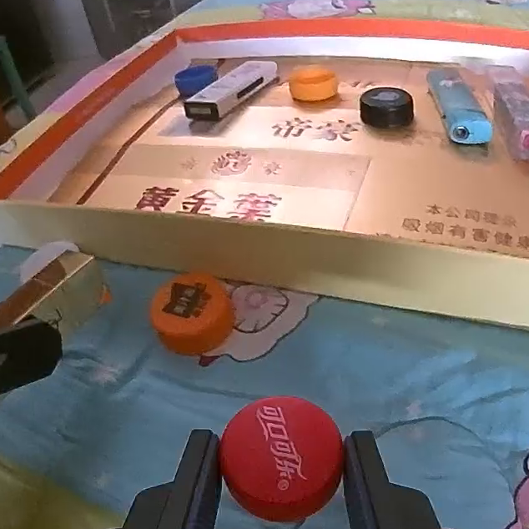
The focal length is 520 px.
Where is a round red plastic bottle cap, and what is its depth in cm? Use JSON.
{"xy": [281, 469], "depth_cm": 11.3}
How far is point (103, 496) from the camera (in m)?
0.152
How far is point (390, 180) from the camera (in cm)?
23.0
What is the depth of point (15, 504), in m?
0.154
